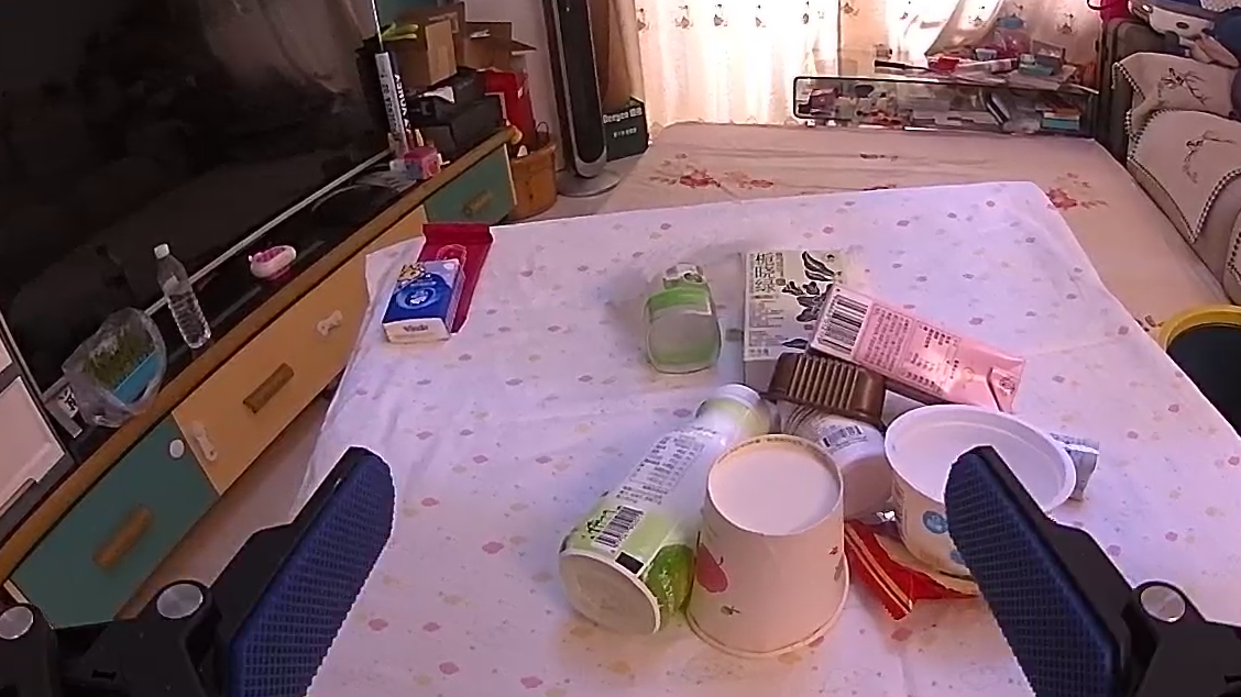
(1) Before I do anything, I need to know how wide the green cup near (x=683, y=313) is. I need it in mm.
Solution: 47mm
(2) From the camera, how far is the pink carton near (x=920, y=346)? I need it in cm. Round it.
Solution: 35cm
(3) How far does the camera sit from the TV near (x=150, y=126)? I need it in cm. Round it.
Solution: 124cm
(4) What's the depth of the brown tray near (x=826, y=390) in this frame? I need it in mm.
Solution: 343mm
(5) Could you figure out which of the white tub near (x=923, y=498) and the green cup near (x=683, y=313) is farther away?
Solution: the green cup
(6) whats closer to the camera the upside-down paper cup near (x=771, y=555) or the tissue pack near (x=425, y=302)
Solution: the upside-down paper cup
